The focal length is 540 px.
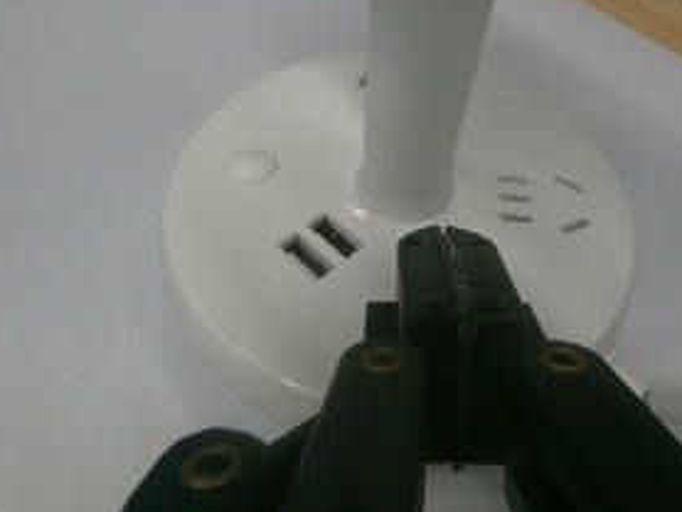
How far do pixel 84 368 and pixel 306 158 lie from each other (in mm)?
75

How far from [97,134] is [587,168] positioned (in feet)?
0.509

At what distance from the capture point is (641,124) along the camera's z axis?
0.190 m

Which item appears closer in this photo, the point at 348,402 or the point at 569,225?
the point at 348,402

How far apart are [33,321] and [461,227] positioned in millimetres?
112

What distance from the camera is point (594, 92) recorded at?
200 millimetres

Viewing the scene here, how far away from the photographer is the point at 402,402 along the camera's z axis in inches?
2.53

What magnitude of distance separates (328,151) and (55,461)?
3.75 inches

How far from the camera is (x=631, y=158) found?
17.9 cm

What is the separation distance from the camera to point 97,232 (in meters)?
0.161

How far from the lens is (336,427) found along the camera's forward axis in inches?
2.42

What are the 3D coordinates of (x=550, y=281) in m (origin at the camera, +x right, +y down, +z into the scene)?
(0.046, 0.006, 0.115)

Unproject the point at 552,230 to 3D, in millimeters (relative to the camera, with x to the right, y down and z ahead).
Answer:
(50, -6, 123)

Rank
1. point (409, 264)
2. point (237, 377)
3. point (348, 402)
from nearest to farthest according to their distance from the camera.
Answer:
point (348, 402) < point (409, 264) < point (237, 377)

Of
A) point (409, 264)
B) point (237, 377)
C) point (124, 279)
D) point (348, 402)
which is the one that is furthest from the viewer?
point (124, 279)

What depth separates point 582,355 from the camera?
71 millimetres

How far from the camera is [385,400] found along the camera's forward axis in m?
0.065

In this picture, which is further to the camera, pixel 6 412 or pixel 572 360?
pixel 6 412

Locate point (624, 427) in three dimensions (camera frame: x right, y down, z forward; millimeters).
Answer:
(32, 19, 58)

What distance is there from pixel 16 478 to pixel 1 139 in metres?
0.113

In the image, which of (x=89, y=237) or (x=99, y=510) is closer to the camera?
(x=99, y=510)

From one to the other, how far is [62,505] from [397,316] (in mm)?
86

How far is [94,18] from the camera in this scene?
224 millimetres
